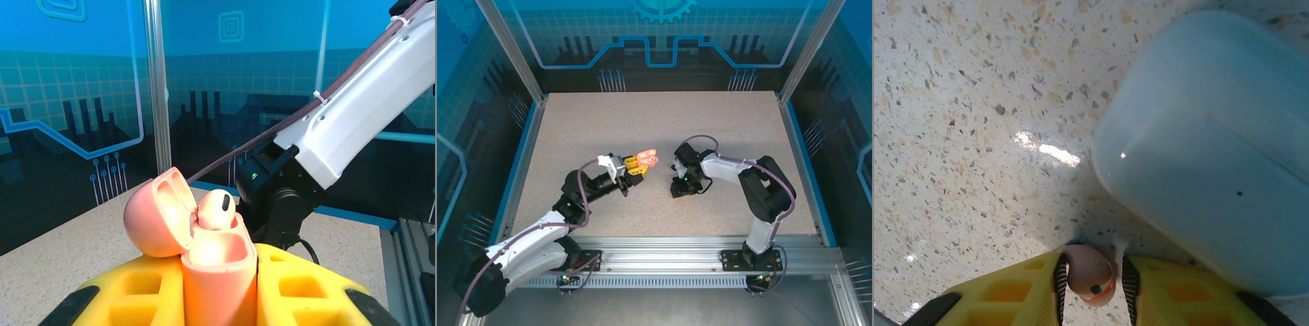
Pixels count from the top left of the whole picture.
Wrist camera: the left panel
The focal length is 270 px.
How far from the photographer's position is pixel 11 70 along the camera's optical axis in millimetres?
522

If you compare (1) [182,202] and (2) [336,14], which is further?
(2) [336,14]

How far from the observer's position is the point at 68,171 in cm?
65.5

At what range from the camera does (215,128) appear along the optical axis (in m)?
0.837

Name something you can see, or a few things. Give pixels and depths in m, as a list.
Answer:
- open pink case (214,250): 0.083 m

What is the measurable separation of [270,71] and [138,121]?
0.434 metres

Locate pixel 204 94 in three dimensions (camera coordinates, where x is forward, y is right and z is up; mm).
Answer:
(819, -41, 210)

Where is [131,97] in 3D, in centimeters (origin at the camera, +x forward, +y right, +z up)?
(80.5, -26.2, 19.9)

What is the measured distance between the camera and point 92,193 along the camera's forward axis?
727 mm

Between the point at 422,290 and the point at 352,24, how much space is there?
0.551 metres

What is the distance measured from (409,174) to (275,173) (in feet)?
1.880

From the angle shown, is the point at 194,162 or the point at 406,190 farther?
the point at 194,162

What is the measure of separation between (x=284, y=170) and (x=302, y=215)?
0.136 feet

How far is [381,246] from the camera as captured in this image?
22.64 inches

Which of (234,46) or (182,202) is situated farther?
(234,46)

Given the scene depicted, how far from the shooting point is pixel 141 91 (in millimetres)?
834

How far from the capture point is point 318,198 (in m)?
0.236

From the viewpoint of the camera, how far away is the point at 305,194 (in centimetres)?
23.3
